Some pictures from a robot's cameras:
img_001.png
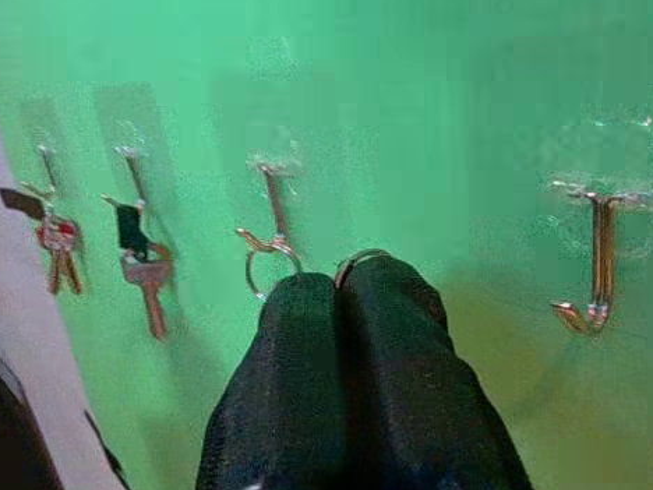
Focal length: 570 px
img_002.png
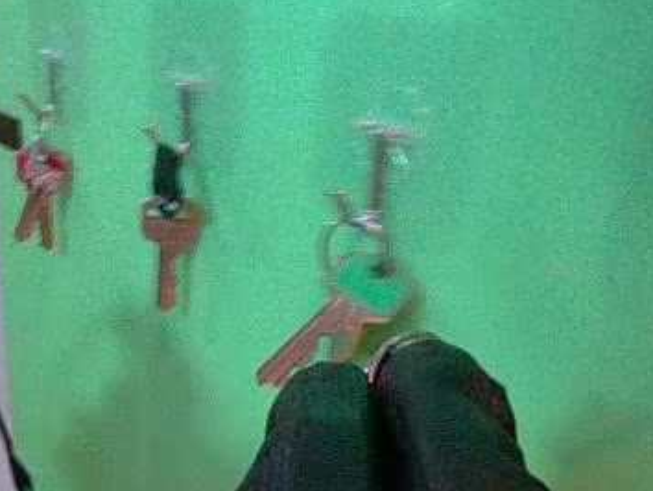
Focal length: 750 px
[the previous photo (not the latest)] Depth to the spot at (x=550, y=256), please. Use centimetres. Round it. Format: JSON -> {"estimate_cm": 11}
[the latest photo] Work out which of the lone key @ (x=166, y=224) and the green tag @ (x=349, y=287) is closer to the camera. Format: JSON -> {"estimate": "green tag"}
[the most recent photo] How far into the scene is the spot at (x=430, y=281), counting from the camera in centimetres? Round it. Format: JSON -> {"estimate_cm": 18}
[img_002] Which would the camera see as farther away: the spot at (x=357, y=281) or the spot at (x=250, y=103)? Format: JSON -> {"estimate": "spot at (x=250, y=103)"}
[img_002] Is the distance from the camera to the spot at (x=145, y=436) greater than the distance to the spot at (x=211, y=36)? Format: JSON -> {"estimate": true}
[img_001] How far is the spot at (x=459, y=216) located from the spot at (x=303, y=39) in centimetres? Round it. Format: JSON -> {"estimate_cm": 6}
